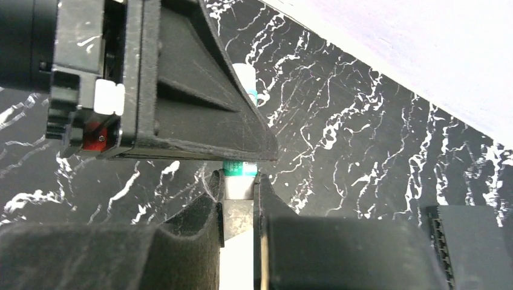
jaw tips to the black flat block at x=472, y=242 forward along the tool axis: 0.054m
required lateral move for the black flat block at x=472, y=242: Right
